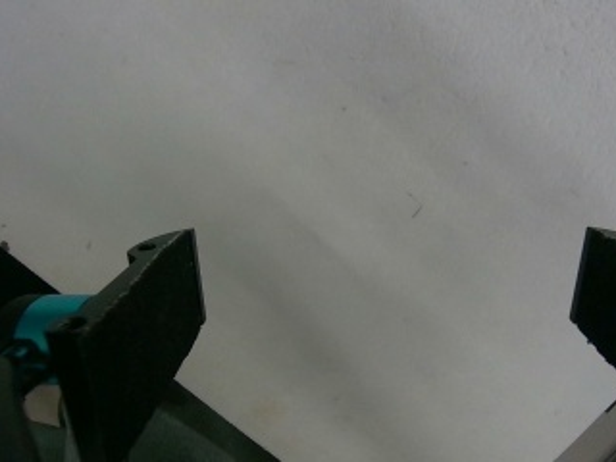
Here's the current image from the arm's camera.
The range from the camera to the spot at <399, 131> is 5.1 inches.
The distance between the lens and the spot at <380, 359> is 5.4 inches.
The estimated distance from the spot at <45, 203> to the spot at <307, 341> is 3.6 inches.
Between the spot at <185, 120> and the spot at <380, 359>, the distance is 3.9 inches.
